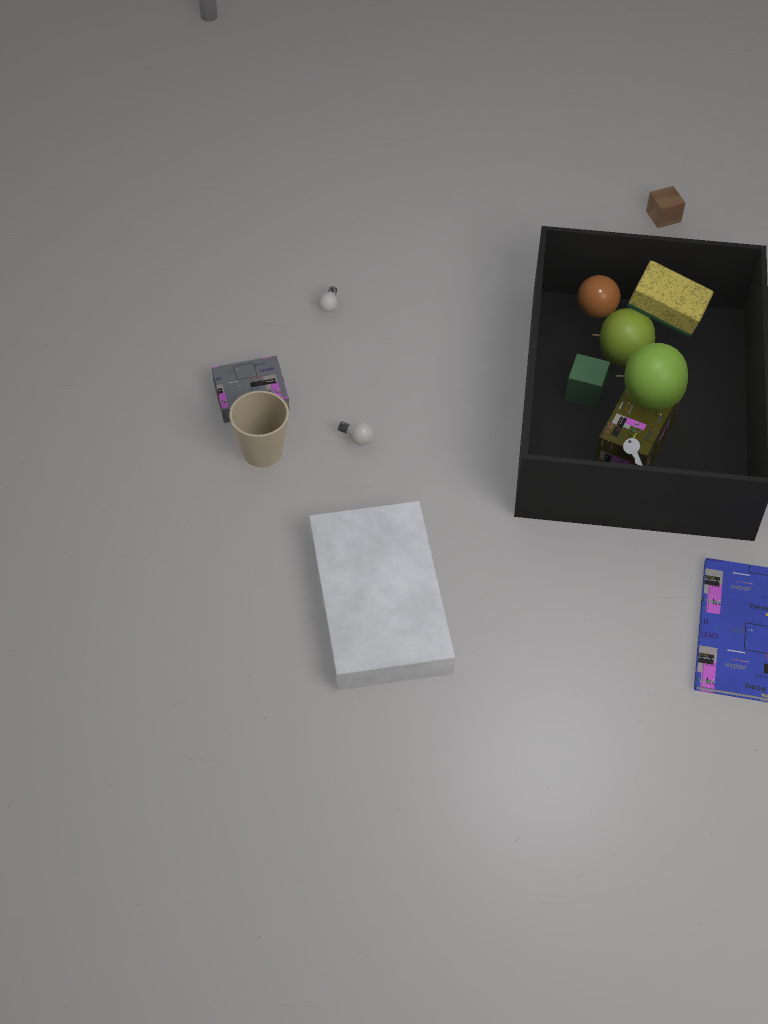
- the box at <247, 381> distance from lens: 203 cm
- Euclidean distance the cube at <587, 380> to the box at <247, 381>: 45 cm
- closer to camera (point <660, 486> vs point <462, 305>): point <660, 486>
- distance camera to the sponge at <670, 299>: 201 cm
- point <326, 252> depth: 221 cm
